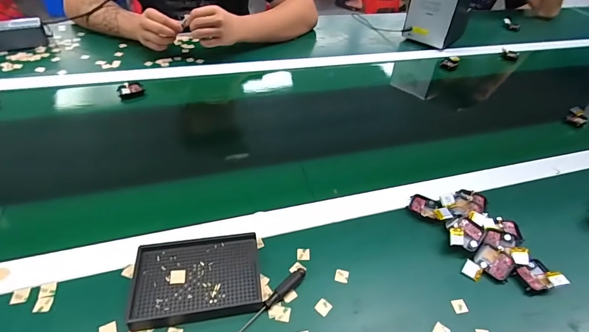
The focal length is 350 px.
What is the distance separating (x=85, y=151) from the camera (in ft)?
3.733

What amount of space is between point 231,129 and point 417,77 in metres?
0.671

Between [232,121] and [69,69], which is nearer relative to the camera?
[69,69]

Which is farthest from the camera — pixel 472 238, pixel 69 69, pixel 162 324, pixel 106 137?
pixel 106 137

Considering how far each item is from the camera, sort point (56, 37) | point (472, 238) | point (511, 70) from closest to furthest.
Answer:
point (472, 238) → point (56, 37) → point (511, 70)

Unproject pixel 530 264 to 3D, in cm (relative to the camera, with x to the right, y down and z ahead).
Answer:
(30.5, 12.7, 43.4)

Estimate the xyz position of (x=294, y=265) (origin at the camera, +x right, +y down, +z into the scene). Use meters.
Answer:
(0.001, 0.123, 0.434)

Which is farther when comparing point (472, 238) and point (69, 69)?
point (69, 69)

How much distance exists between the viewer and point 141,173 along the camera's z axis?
122.3 centimetres

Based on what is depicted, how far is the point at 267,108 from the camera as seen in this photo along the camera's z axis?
1.403 metres

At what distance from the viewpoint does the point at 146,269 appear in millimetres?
406

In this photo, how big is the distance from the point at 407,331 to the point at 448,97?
129.1 centimetres

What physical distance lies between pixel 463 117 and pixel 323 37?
85.8 centimetres

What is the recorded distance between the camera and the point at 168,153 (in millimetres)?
1273

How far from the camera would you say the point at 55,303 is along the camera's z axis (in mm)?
396

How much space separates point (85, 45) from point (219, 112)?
48.0 centimetres

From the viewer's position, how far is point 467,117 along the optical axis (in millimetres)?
1498

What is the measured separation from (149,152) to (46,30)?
1.605 ft

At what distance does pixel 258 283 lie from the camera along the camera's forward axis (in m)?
0.408

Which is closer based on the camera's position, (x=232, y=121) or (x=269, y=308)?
(x=269, y=308)

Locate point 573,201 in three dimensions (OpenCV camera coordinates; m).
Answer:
(0.447, 0.056, 0.532)

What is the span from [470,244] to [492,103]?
4.090 feet

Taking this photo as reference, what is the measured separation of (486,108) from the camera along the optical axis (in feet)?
4.835
